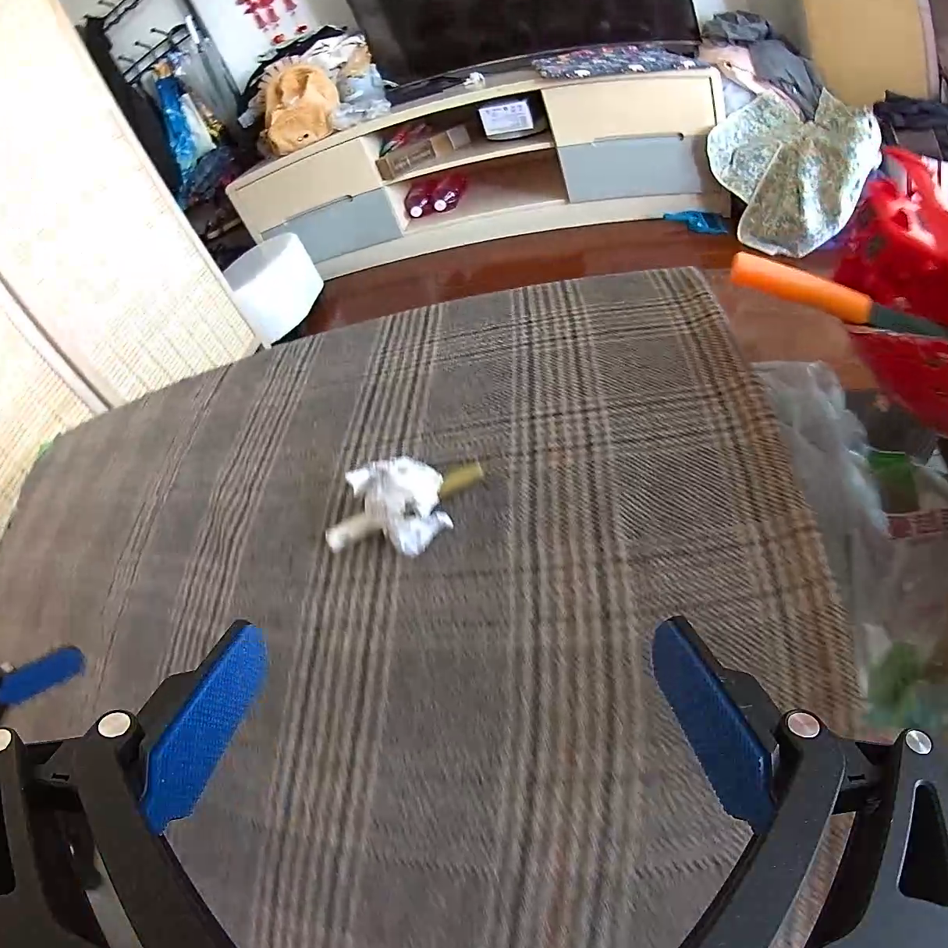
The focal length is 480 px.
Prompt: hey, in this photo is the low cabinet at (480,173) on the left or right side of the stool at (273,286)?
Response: right

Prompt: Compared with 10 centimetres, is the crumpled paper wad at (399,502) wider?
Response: no

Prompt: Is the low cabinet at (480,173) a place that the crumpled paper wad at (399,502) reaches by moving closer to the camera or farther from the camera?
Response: farther

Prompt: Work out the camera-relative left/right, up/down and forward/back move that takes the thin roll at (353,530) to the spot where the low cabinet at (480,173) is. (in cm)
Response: right by 14.5 centimetres; up by 109.3 centimetres; forward by 107.6 centimetres

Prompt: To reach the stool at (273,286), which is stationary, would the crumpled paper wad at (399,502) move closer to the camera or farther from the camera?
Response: farther

